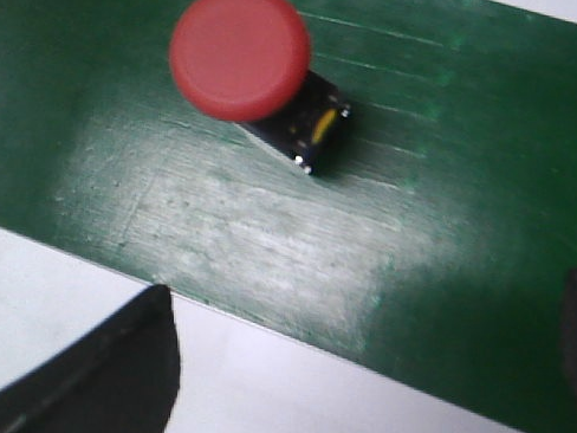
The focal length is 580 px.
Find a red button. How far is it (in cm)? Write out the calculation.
Pixel: (239, 47)
Opposite edges: (169, 53), (309, 53)
Span in the image = 309 − 169 = 140 px
Physical span ≈ 3.5 cm
Distance = focal length × physical span ÷ span in the image = 580 × 3.5 ÷ 140 = 14.5 cm
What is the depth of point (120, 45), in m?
0.240
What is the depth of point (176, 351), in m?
0.114
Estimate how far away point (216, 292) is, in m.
0.217
